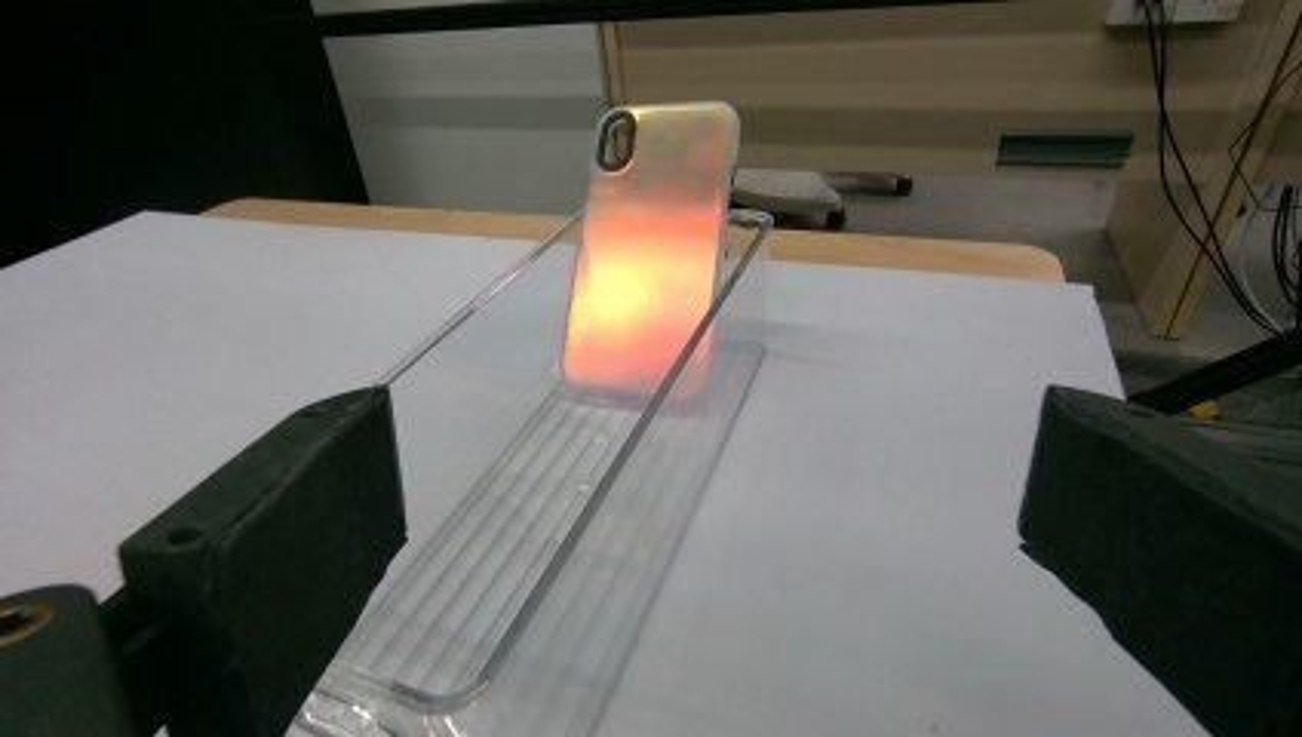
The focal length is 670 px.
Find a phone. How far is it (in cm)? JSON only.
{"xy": [649, 265], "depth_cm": 32.0}
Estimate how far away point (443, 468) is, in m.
0.262
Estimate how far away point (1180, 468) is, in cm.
7.0
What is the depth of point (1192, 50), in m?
1.079
